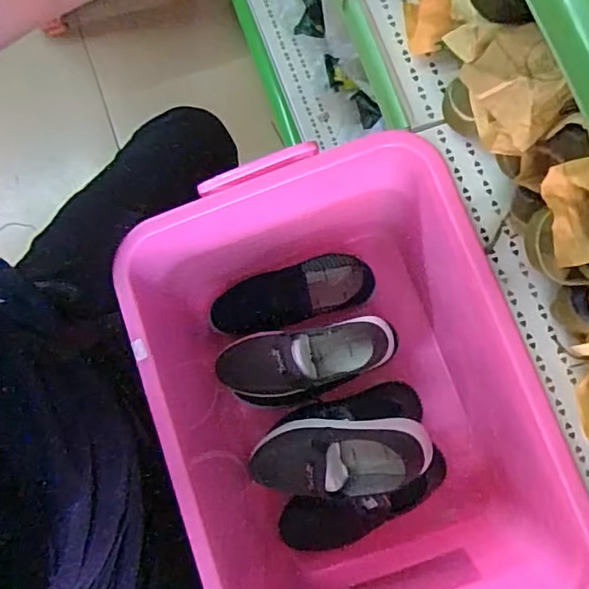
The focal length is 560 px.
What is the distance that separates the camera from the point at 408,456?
708 millimetres

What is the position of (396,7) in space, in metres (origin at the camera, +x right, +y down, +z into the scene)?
(0.121, -0.342, 0.663)

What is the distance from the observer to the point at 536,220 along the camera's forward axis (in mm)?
529

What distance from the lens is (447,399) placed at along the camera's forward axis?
2.843 feet

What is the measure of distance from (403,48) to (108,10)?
0.831m

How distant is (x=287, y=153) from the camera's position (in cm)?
62.8

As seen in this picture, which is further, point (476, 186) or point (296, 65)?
point (296, 65)

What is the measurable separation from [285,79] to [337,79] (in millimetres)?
158

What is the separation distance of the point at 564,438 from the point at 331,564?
433mm

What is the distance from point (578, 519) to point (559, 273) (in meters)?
0.253

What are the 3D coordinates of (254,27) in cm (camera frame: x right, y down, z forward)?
(-8.1, -54.1, 112.8)

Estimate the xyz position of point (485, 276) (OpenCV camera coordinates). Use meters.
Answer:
(0.204, -0.019, 0.596)

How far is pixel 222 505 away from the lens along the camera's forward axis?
2.559 feet

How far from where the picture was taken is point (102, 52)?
3.972 feet

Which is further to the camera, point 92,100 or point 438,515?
point 92,100

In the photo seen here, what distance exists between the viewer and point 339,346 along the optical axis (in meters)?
0.778

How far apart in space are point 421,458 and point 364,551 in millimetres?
234

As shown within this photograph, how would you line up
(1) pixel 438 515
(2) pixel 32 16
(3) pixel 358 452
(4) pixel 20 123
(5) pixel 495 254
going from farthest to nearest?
(4) pixel 20 123
(1) pixel 438 515
(3) pixel 358 452
(5) pixel 495 254
(2) pixel 32 16

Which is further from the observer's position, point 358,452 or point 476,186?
point 358,452

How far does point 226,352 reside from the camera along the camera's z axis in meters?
0.810

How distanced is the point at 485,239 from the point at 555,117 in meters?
0.158

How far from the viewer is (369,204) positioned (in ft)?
2.576

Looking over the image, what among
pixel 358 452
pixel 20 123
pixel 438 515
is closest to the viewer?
pixel 358 452
